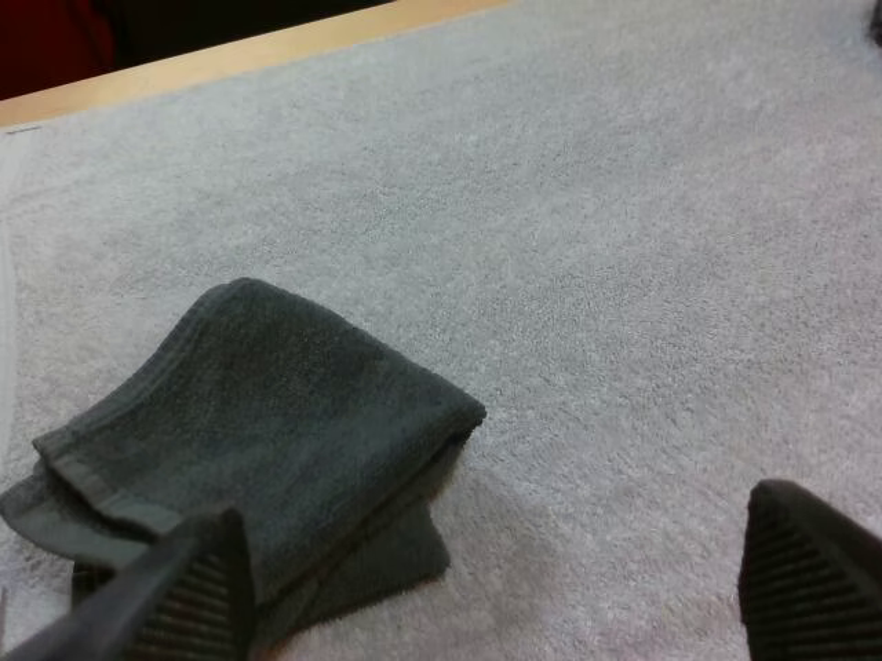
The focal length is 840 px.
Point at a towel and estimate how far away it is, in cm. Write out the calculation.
Location: (268, 409)
Endpoints: (111, 394), (420, 581)
Size in the image = sqrt((420 - 111)**2 + (581 - 394)**2) = 361 px
Real size ~ 16.0 cm
Depth = focal length * real size / size in the image = 840 * 16.0 / 361 = 37.2 cm
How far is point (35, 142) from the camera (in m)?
0.599
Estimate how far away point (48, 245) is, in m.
0.519
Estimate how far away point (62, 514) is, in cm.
33.1
